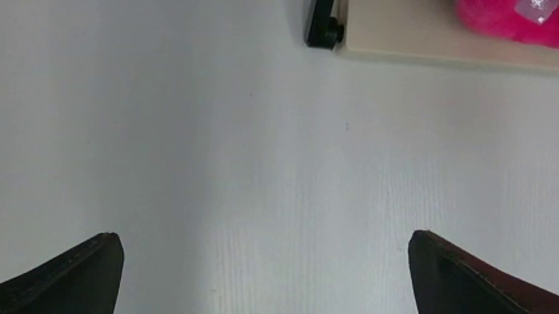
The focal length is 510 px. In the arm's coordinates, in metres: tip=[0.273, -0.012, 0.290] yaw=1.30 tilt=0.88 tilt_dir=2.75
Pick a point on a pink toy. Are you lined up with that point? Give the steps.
Pink toy: at (504, 5)
Where the gripper would land if lowered vertically: (222, 205)
Gap right in the image ≈ 0.193 m
Gap up in the image ≈ 0.141 m
Image right, in the arm's axes = (cos(yaw), sin(yaw)) = (cos(1.30), sin(1.30)) = (0.267, 0.964)
Image up, in the arm's axes = (-sin(yaw), cos(yaw)) = (-0.964, 0.267)
Move = gap right * image right + gap up * image up = 0.193 * (0.267, 0.964) + 0.141 * (-0.964, 0.267) = (-0.084, 0.224) m
New position = tip + move = (0.273, -0.012) + (-0.084, 0.224) = (0.189, 0.212) m
Distance to move = sqrt((-0.084)^2 + 0.224^2) = 0.239 m
Lined up (within 0.02 m)? 0.239 >= 0.02, so no
